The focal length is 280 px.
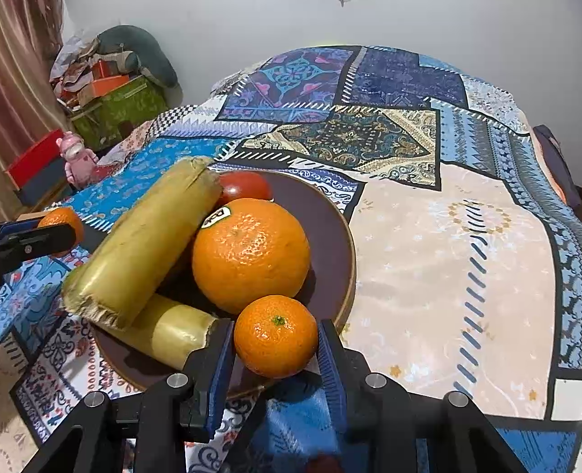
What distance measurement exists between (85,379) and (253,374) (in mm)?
118

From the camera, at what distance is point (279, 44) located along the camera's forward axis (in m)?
1.152

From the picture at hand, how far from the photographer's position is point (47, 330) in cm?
15.4

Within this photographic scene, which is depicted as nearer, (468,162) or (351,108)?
(468,162)

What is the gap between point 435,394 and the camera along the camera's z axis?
0.118 m

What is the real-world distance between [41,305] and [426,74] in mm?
655

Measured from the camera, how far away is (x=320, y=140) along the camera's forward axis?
0.357 m

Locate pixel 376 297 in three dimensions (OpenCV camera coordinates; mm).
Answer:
(53, 37, 165)

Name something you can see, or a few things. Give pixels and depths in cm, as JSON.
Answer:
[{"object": "small dark red fruit", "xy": [325, 472], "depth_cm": 9.9}]

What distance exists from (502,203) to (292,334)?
0.269m

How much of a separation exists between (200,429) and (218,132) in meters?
0.456

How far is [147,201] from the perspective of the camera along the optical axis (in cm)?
13.3

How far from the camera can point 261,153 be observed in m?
0.323

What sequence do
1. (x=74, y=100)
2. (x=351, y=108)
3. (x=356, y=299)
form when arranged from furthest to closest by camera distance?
(x=74, y=100) > (x=351, y=108) > (x=356, y=299)

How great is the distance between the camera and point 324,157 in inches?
12.11

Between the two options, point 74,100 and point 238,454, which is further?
point 74,100

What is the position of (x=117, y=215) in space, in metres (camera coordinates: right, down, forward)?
(-0.186, -0.026, 0.260)

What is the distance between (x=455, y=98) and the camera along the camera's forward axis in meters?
0.364
